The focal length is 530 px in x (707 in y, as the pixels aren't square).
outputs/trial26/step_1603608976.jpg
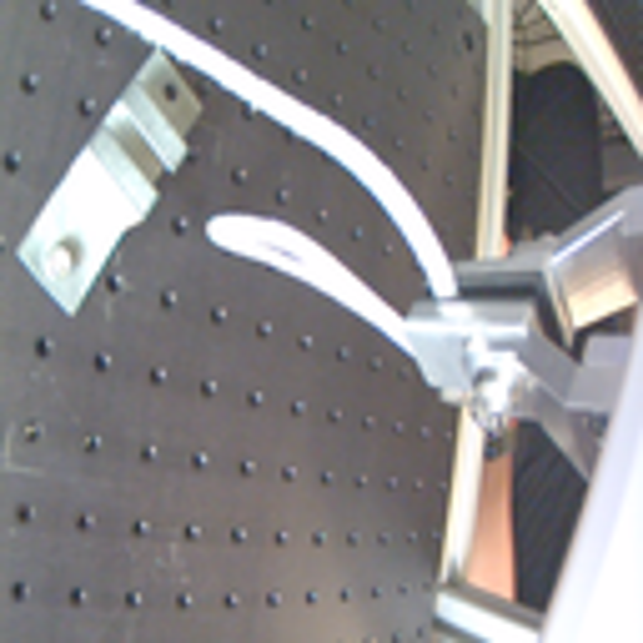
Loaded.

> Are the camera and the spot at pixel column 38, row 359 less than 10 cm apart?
no
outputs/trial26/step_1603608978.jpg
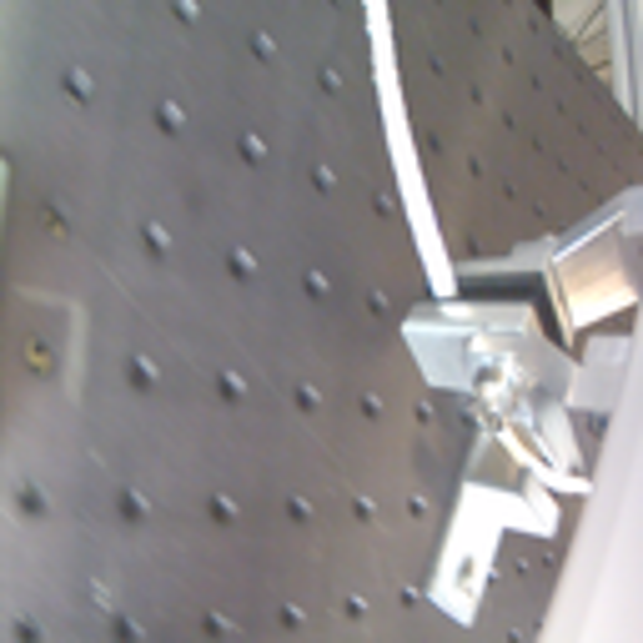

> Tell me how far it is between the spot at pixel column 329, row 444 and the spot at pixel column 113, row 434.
6.5 cm
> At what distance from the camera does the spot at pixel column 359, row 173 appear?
16.6 cm
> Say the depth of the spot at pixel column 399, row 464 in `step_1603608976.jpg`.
31.3 cm
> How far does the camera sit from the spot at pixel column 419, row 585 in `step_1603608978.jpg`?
17.8 cm
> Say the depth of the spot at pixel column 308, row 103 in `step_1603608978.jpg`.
15.6 cm
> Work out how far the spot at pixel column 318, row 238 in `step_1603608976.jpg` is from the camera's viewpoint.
27.2 cm
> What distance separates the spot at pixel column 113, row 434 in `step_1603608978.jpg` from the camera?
11.9 cm
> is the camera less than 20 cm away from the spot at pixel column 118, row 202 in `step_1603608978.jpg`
yes
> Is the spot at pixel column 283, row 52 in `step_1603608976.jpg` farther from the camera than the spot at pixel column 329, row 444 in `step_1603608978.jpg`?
yes
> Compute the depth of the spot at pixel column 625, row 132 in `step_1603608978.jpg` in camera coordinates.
31.2 cm
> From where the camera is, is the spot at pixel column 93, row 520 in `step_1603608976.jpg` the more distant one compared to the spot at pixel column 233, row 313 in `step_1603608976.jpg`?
no
